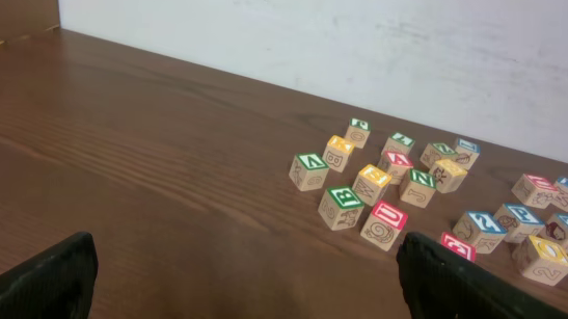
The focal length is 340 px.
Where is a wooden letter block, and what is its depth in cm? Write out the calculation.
Position in the image: (383, 226)
Endpoints: (373, 243), (394, 207)
Size in the image = sqrt((394 - 373)^2 + (243 - 207)^2) = 42 px
True size ≈ 4.1 cm
Depth = focal length * true size / size in the image = 340 * 4.1 / 42 = 33.2 cm
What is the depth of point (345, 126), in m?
0.536
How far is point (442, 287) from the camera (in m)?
0.075
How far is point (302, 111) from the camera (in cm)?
55.4
